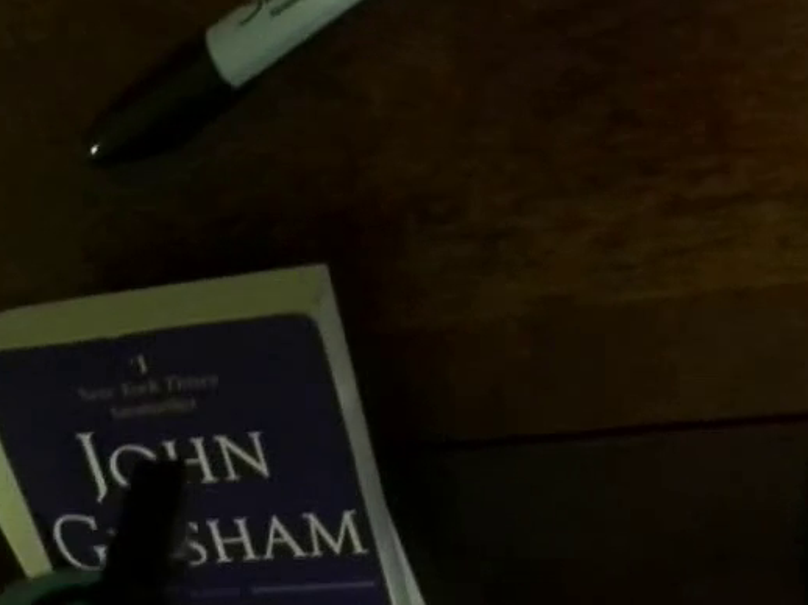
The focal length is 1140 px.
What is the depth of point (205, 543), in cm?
32.6
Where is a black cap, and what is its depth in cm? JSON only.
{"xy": [166, 106], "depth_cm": 32.4}
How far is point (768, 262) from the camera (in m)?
0.307
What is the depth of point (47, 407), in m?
0.321
